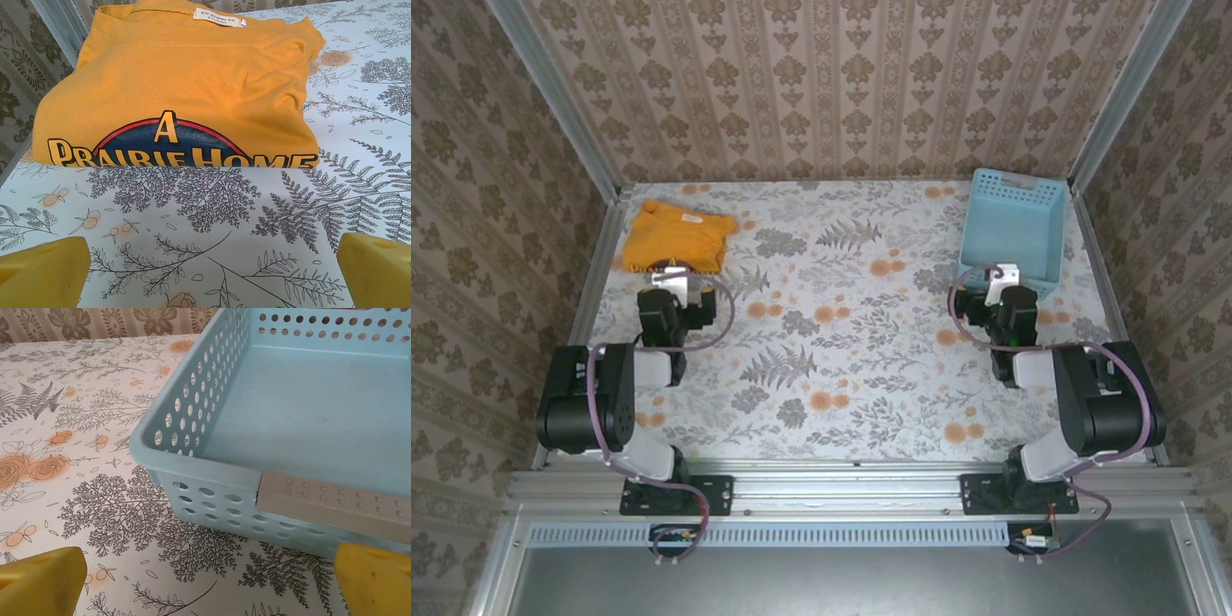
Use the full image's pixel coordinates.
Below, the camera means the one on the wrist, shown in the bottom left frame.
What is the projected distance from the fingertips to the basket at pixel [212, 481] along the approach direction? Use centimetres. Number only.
2.1
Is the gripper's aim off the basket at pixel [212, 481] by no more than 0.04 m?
yep
